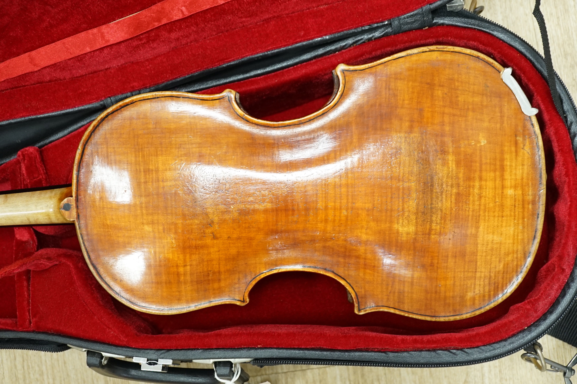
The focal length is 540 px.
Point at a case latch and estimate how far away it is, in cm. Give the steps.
Location: (153, 364)
Edges: (132, 360), (171, 364)
Size in the image = sqrt((171 - 132)^2 + (364 - 360)^2) = 39 px
True size ≈ 3.3 cm
Depth = focal length * true size / size in the image = 540 * 3.3 / 39 = 45.7 cm
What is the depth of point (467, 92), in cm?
41.2
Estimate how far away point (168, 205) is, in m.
0.42
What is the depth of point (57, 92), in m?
0.47
